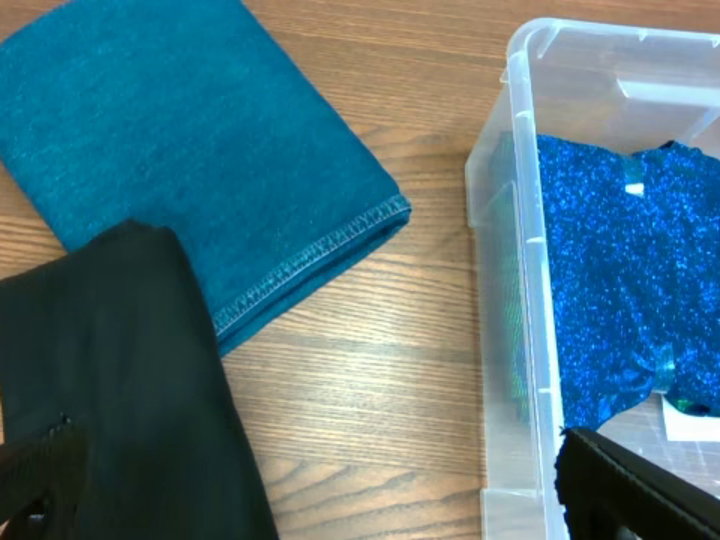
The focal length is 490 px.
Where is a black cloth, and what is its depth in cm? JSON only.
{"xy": [104, 338], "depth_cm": 29.3}
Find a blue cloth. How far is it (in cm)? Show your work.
Location: (155, 120)
Opposite edges: (68, 248), (290, 60)
Span in the image = sqrt((290 - 68)^2 + (248 - 60)^2) = 291 px
Physical span ≈ 22.0 cm
Distance from the camera = focal length * physical span / span in the image = 490 * 22.0 / 291 = 37.0 cm
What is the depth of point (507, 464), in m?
0.315
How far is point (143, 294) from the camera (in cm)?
29.2
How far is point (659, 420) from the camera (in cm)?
37.4
